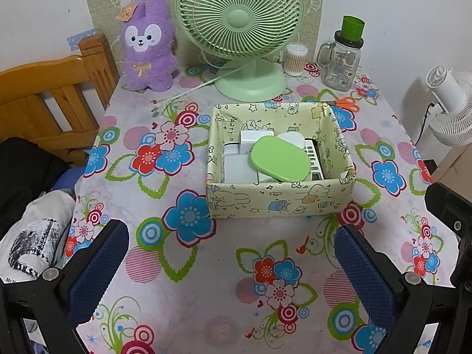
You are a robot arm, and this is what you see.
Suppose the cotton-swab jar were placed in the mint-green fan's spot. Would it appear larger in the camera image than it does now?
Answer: yes
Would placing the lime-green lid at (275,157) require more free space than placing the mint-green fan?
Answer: no
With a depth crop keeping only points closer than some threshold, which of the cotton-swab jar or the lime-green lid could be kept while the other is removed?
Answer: the lime-green lid
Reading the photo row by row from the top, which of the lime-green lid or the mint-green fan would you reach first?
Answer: the mint-green fan
